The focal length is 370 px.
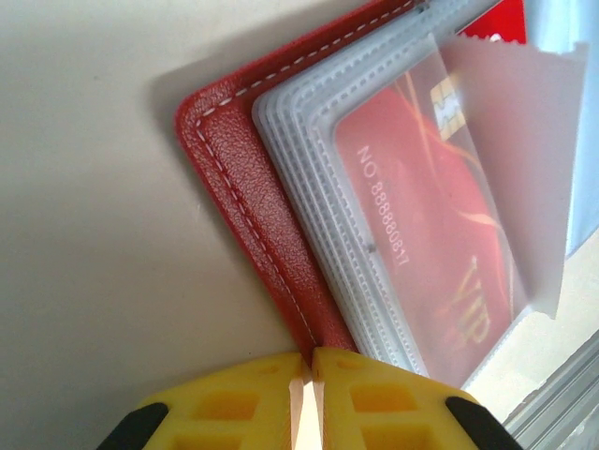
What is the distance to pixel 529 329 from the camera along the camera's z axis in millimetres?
157

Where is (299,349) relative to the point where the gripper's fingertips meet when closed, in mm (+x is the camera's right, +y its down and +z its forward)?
(-2, -6, -7)

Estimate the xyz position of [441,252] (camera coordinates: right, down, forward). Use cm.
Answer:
(3.3, 0.7, 8.6)

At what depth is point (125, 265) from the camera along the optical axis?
0.062 meters

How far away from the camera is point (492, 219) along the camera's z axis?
0.096m

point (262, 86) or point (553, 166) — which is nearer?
point (262, 86)

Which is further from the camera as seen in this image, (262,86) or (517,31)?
(517,31)

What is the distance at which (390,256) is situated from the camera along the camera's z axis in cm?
7.7

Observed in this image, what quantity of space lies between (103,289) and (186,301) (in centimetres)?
1.5

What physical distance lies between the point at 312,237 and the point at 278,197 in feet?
0.034

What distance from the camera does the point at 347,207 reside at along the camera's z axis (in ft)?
0.222

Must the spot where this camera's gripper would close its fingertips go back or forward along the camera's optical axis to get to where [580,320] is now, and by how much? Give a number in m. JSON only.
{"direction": "forward", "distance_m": 0.094}

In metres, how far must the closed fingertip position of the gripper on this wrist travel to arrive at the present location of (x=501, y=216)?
0.065

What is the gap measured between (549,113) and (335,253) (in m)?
0.056

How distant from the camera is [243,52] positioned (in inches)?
2.39

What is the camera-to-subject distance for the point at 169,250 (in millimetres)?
65

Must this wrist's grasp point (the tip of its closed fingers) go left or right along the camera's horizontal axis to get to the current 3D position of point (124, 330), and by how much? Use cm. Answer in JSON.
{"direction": "left", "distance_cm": 3.3}

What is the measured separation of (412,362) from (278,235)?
48 mm

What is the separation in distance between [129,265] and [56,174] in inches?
0.71

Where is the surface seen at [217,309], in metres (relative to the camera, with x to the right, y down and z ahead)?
(-0.016, 0.017, 0.073)

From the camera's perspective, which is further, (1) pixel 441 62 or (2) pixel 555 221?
(2) pixel 555 221

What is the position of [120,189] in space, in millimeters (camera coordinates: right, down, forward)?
(-28, -5, 57)

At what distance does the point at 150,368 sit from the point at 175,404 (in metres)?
0.010

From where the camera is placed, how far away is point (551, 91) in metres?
0.075

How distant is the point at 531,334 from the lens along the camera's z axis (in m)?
0.160
